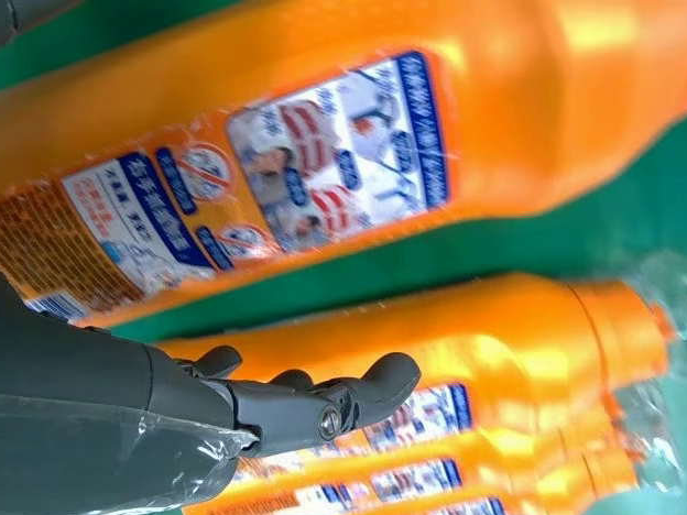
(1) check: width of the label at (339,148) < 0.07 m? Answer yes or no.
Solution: yes
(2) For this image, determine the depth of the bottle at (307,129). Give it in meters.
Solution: 0.133 m
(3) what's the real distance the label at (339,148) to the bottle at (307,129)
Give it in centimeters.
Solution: 1.1 cm
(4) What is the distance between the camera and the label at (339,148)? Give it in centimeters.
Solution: 13.7 cm
